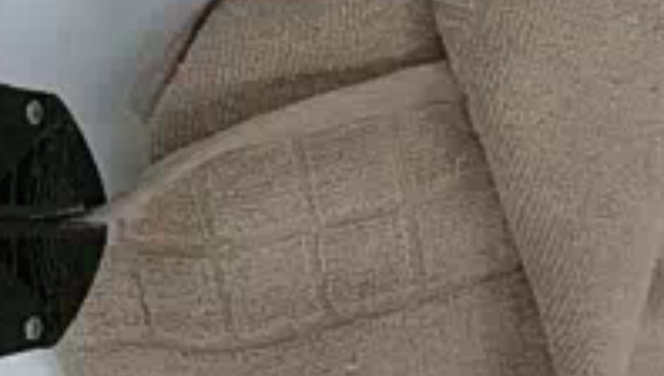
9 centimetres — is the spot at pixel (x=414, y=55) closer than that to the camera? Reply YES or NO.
NO.

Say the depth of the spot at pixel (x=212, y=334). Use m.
Approximately 0.231 metres.

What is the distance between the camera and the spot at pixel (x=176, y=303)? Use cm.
Approximately 22.6 centimetres.

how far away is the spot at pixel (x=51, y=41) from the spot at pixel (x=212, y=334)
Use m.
Approximately 0.100 metres.

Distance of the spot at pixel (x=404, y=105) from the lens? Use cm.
Approximately 22.5 centimetres.

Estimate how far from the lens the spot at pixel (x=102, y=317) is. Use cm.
Approximately 22.5 centimetres.

